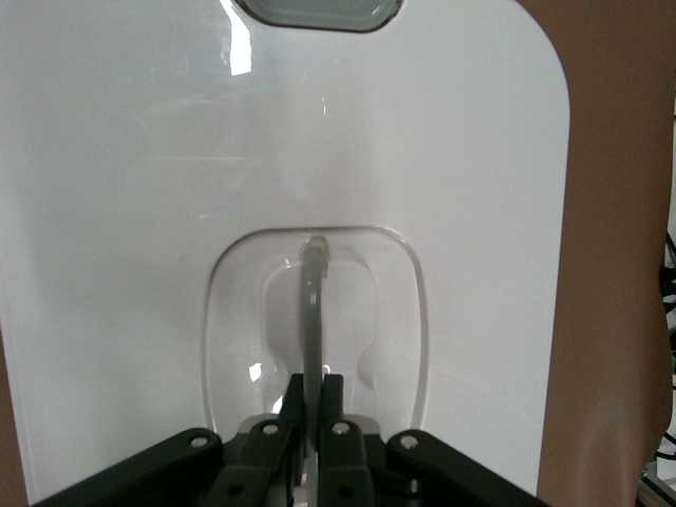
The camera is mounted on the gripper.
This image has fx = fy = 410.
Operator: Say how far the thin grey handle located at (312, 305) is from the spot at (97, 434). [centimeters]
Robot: 24.2cm
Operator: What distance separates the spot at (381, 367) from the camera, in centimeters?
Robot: 22.6cm
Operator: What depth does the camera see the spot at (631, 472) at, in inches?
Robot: 20.6in
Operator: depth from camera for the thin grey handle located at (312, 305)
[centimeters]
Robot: 15.7cm
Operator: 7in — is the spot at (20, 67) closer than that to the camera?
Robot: nope
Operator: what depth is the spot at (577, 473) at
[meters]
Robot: 0.518m
